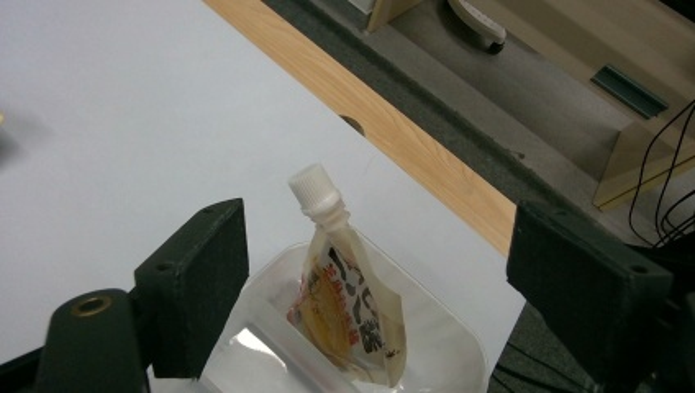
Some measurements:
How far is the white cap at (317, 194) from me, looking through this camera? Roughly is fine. About 15 centimetres from the camera.
